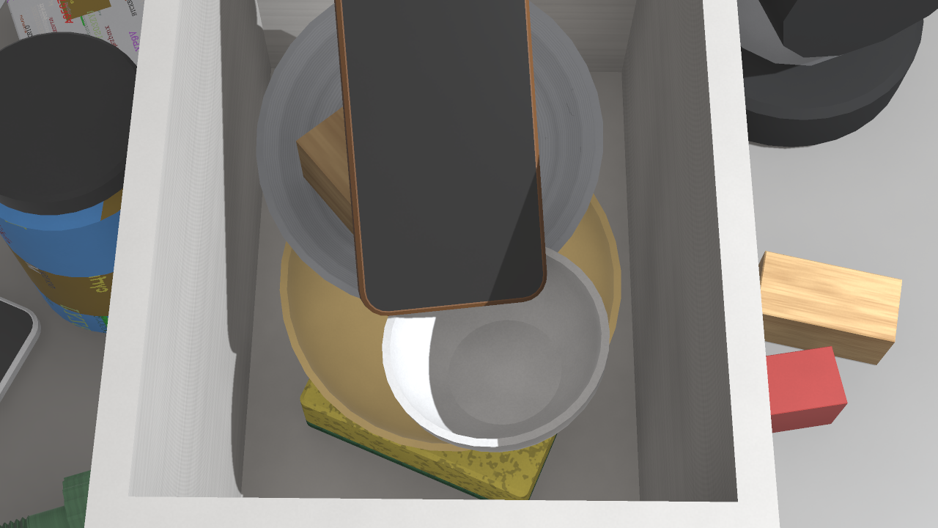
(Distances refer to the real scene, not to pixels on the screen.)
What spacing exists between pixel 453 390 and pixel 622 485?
0.125m

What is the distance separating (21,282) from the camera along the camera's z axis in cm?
68.2

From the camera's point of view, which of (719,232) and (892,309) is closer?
(719,232)

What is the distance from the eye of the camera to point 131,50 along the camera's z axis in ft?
2.301

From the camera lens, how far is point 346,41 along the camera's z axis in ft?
1.697

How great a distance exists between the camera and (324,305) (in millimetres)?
619

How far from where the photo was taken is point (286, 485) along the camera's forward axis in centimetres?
64.1

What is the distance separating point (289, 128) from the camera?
1.951 ft

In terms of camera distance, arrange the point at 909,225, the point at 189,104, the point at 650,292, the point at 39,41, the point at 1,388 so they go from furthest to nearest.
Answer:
the point at 909,225
the point at 1,388
the point at 650,292
the point at 39,41
the point at 189,104

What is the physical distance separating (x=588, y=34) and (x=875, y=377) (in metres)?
0.211

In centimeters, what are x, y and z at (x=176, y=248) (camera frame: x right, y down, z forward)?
(-9.9, -0.5, 48.7)

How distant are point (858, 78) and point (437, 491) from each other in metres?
0.281

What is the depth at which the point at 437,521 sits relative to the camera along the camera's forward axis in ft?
1.364

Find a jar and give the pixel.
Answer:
(65,166)

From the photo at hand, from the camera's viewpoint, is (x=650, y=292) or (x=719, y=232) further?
(x=650, y=292)

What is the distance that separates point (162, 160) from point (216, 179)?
0.104 meters

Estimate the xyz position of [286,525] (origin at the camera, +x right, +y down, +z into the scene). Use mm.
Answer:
(-52, 75, 415)

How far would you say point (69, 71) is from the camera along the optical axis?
570 mm
